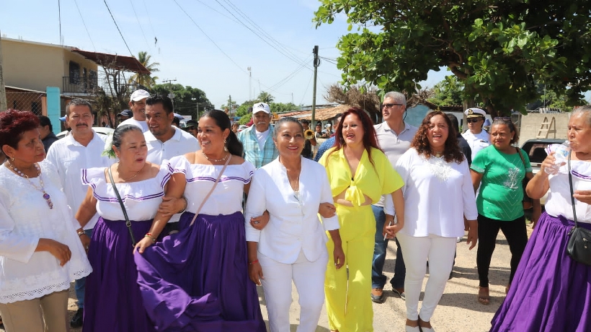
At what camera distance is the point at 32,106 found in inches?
656

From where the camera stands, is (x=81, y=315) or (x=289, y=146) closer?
(x=289, y=146)

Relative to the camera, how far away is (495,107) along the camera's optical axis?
681 cm

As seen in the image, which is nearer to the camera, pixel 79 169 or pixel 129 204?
pixel 129 204

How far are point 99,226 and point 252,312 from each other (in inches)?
49.4

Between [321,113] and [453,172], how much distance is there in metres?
32.3

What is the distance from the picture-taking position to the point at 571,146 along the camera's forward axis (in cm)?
296

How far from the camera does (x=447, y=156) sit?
3.49 metres

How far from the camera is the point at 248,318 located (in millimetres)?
2879

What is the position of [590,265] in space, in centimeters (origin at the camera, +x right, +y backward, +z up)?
(203, -280, -69)

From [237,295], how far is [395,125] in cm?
257

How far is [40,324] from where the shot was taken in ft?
8.42

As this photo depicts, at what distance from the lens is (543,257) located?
120 inches

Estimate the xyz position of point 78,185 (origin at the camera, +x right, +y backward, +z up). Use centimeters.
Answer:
(-201, -378, -18)

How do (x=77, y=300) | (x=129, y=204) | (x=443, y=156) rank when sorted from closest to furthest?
(x=129, y=204), (x=443, y=156), (x=77, y=300)

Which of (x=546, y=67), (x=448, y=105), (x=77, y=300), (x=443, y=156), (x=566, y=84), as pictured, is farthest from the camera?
(x=448, y=105)

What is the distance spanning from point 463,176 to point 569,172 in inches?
30.3

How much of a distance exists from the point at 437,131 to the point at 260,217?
1.68 m

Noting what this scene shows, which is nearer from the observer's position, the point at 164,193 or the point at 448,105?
the point at 164,193

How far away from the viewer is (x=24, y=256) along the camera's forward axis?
242 centimetres

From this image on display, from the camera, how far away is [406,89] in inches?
297

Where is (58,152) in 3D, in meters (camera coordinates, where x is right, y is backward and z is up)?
(-2.22, -3.82, 0.13)

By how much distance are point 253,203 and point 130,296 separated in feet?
3.53
